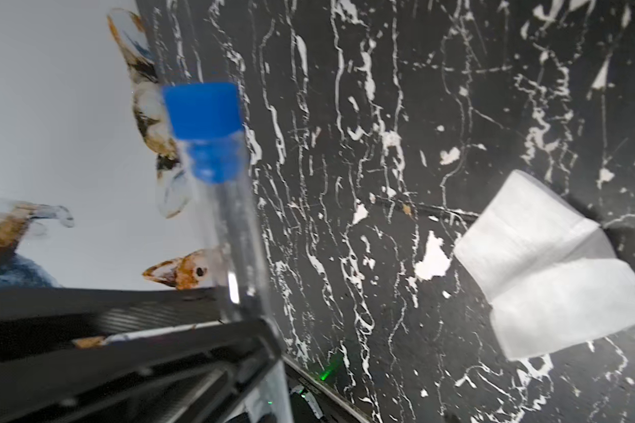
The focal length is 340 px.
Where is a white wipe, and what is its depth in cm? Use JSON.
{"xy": [550, 265], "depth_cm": 18.7}
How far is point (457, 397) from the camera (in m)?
0.28
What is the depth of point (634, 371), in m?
0.18
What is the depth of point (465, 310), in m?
0.25
